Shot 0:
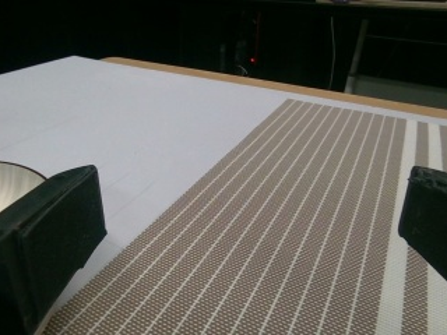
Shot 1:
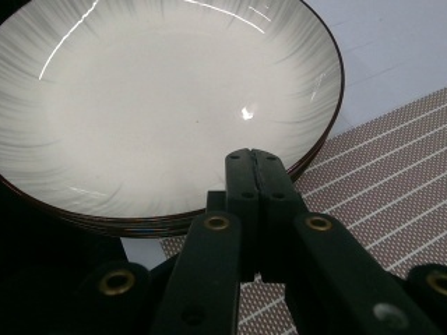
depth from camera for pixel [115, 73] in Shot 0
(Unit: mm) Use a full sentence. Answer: Relative to the camera, pixel [115, 73] in Shot 0 sits at a depth of 531 millimetres.
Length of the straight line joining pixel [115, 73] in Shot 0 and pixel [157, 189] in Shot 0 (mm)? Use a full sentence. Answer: Measured in 3D, the distance from pixel [115, 73] in Shot 0 to pixel [157, 189] in Shot 0 is 358 millimetres.
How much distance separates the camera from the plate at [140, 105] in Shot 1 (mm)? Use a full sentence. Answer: The plate at [140, 105] in Shot 1 lies at roughly 193 millimetres from the camera.
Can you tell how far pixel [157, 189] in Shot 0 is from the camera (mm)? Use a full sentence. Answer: The range from the camera to pixel [157, 189] in Shot 0 is 254 millimetres.
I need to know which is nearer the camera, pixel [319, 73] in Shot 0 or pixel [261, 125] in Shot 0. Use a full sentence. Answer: Comparing how far pixel [319, 73] in Shot 0 and pixel [261, 125] in Shot 0 are from the camera, the nearer is pixel [261, 125] in Shot 0.
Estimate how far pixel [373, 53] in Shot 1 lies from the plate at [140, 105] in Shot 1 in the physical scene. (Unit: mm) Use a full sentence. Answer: Between the plate at [140, 105] in Shot 1 and pixel [373, 53] in Shot 1, the distance is 177 millimetres.
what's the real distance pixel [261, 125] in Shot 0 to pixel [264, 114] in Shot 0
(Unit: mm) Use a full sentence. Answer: Pixel [264, 114] in Shot 0 lies at a distance from pixel [261, 125] in Shot 0 of about 35 millimetres.
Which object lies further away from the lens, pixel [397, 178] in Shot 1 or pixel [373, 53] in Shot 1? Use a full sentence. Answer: Looking at pixel [397, 178] in Shot 1 and pixel [373, 53] in Shot 1, the one further back is pixel [373, 53] in Shot 1.
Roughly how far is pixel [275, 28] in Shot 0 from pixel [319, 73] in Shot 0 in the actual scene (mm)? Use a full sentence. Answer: Pixel [319, 73] in Shot 0 lies at a distance from pixel [275, 28] in Shot 0 of about 337 millimetres.
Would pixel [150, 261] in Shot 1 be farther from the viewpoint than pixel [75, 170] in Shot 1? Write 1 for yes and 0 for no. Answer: 0
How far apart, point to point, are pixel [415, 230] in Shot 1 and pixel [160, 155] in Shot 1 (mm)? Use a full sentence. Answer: Pixel [415, 230] in Shot 1 and pixel [160, 155] in Shot 1 sit about 142 millimetres from each other.
